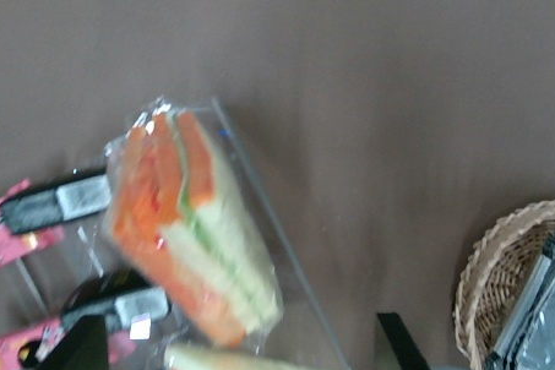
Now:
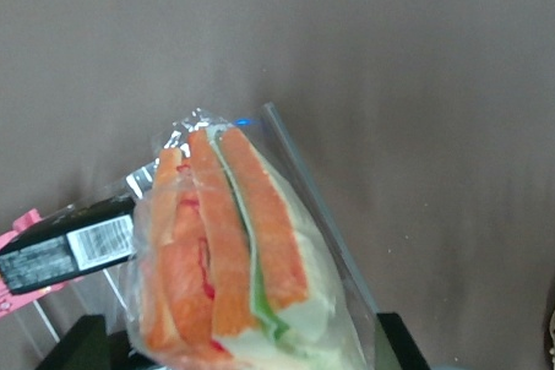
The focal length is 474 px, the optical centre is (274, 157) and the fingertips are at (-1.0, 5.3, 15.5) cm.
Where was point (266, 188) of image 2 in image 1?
[200, 146]
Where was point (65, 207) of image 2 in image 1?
[53, 177]
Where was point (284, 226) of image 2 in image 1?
[207, 164]
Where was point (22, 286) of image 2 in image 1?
[19, 229]
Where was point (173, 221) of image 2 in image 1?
[136, 170]
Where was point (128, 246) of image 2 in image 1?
[102, 201]
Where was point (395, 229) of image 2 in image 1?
[328, 211]
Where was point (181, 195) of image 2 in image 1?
[143, 155]
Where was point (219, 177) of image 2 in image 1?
[171, 141]
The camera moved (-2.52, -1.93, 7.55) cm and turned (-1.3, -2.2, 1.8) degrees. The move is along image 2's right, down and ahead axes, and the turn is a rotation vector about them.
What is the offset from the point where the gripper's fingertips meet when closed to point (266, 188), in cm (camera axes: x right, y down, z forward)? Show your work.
Same point in image 1: (200, 146)
Lens distortion: small
With the camera's turn undone = (200, 146) rotated by (1.3, 2.2, -1.8) degrees = (218, 137)
Shift in y = 137 - 188 = -51 px
Pixels from centre = 137 - 157 = -20 px
Depth = (focal length · move down - pixels from centre · move ahead) / shift = (474 · (-1.93) - (-20) · 7.55) / (-51) = (-914.82 - (-151)) / (-51) = -763.82 / (-51) = 15.0 cm
Right of the camera = (x - centre x) · depth / focal length = (266 - 274) · 15.0 / 474 = -0.3 cm
Down from the camera = (y - centre y) · depth / focal length = (188 - 157) · 15.0 / 474 = 1.0 cm
Offset = (right, down, depth) - fingertips = (-0.3, 1.0, 15.0) - (-1.0, 5.3, 15.5) = (0.7, -4.3, -0.5) cm
Between the fingers? no
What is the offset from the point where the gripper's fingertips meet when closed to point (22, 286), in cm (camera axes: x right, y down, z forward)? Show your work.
Same point in image 1: (19, 229)
Lens distortion: small
With the camera's turn undone = (19, 229) rotated by (1.3, 2.2, -1.8) degrees = (45, 224)
Shift in y = 224 - 286 = -62 px
Pixels from centre = 224 - 157 = 67 px
Depth = (focal length · move down - pixels from centre · move ahead) / shift = (474 · (-1.93) - 67 · 7.55) / (-62) = (-914.82 - 505.85) / (-62) = -1420.67 / (-62) = 22.9 cm
Right of the camera = (x - centre x) · depth / focal length = (22 - 274) · 22.9 / 474 = -12.2 cm
Down from the camera = (y - centre y) · depth / focal length = (286 - 157) · 22.9 / 474 = 6.2 cm
Offset = (right, down, depth) - fingertips = (-12.2, 6.2, 22.9) - (-1.0, 5.3, 15.5) = (-11.2, 0.9, 7.4) cm
Between the fingers? no
